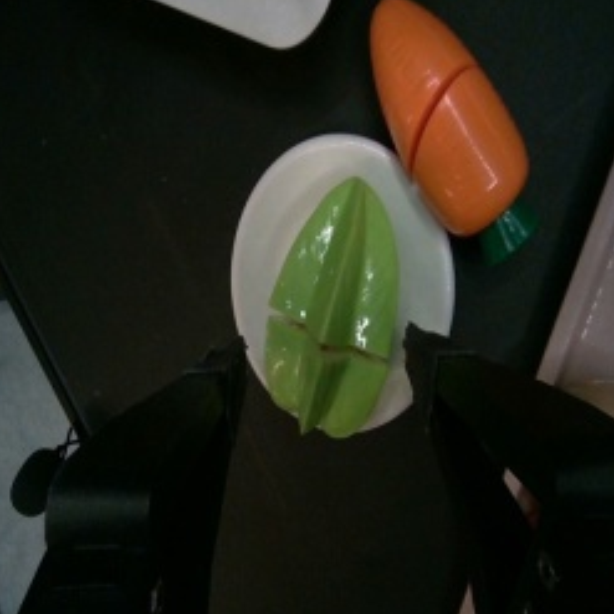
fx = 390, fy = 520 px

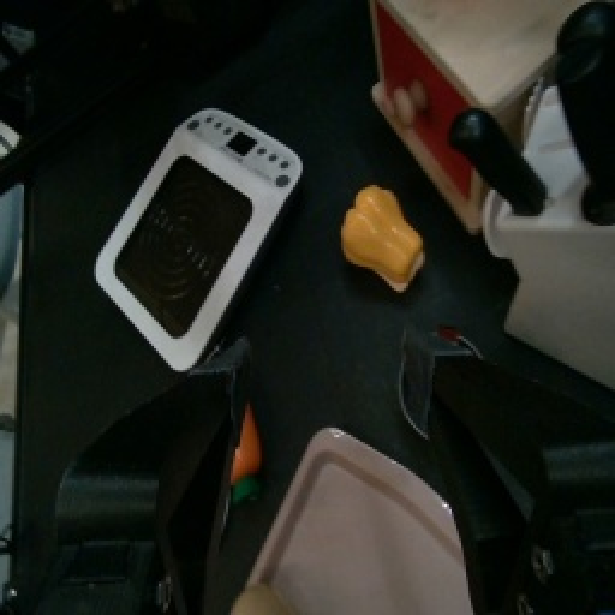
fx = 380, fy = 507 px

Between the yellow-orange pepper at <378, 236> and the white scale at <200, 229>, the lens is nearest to the yellow-orange pepper.
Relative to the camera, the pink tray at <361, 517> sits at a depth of 27 centimetres.
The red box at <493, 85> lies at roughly 21 centimetres from the camera.
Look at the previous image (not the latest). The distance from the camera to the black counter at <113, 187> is 22 centimetres.
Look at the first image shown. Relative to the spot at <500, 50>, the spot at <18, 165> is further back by 9 centimetres.
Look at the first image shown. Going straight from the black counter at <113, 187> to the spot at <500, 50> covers 20 centimetres.
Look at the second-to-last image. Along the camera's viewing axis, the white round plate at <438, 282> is 16 centimetres out.
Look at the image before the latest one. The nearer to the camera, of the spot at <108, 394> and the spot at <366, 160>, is the spot at <366, 160>.
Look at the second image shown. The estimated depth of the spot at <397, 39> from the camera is 27 centimetres.
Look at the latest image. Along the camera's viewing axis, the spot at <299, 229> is 35 centimetres out.
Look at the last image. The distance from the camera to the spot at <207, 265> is 33 centimetres.
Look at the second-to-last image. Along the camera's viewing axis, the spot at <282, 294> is 17 centimetres out.
